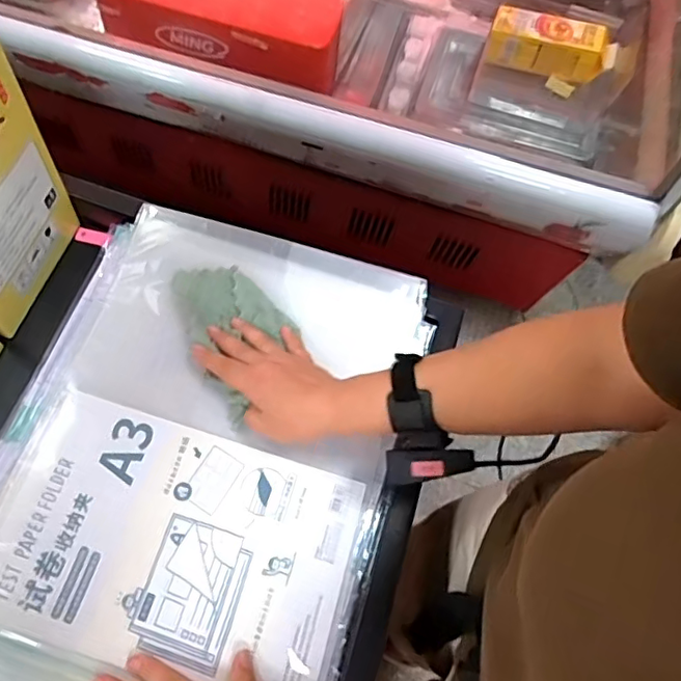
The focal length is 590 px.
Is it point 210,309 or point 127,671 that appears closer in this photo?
point 127,671

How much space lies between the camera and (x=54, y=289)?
0.639m

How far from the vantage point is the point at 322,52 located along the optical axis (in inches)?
37.08

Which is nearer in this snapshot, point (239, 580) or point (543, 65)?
point (239, 580)

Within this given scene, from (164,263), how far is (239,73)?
517 millimetres

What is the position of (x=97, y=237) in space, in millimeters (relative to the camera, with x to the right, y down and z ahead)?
(-284, -121, 661)

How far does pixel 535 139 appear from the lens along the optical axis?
42.66 inches

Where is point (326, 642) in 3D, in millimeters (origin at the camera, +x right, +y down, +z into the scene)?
(-13, 251, 497)

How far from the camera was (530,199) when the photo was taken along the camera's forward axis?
0.984 metres

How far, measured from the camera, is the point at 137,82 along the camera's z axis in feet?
3.187

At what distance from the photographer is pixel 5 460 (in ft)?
1.682

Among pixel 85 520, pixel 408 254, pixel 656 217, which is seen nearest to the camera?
pixel 85 520

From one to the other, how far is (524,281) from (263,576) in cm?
108.8

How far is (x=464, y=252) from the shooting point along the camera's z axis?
137.9 cm

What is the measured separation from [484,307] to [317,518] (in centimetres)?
120.3

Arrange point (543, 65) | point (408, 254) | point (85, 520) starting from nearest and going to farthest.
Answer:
point (85, 520) → point (543, 65) → point (408, 254)

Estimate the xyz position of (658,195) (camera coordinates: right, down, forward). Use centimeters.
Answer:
(49.5, -22.7, 94.9)

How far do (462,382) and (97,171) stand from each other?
4.247 ft

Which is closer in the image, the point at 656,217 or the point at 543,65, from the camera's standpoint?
the point at 656,217

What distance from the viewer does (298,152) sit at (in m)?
1.045

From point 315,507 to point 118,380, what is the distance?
8.79 inches

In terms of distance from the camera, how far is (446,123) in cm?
109.2

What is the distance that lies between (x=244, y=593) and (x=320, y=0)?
91.9 cm
